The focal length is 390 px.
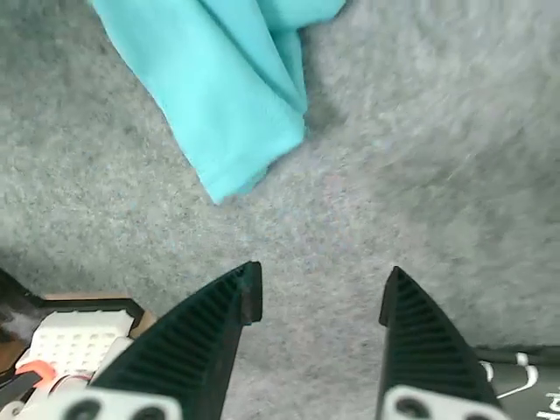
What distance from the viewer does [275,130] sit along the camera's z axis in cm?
17.7

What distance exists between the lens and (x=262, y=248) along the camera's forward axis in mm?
226

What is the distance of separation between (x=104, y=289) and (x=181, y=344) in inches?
7.05

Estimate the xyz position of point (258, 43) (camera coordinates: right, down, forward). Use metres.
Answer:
(-0.012, -0.069, 0.163)

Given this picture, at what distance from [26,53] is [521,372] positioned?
0.32 meters

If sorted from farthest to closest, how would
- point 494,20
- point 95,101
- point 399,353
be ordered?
point 95,101 > point 494,20 > point 399,353

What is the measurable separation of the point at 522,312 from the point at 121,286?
24.4 centimetres

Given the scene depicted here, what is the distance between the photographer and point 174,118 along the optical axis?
0.18 metres

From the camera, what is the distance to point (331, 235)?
0.719ft

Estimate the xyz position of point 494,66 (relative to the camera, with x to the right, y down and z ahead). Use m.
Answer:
(0.090, -0.063, 0.173)

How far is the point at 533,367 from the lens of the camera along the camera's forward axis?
242 mm

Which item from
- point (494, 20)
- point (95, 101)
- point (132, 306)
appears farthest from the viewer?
point (132, 306)

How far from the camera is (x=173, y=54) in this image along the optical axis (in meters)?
0.17

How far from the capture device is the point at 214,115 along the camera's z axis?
0.575 ft

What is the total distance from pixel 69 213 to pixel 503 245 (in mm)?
240

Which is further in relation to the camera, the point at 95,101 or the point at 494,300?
the point at 494,300

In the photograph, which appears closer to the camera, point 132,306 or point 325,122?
point 325,122

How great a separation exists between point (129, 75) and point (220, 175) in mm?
61

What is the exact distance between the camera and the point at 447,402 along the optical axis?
0.239 feet

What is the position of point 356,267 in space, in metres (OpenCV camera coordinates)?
(0.040, 0.033, 0.229)

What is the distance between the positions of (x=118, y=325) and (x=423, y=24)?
234 mm

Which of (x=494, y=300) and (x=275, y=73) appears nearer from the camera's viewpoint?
(x=275, y=73)

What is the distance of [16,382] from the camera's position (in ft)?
0.83
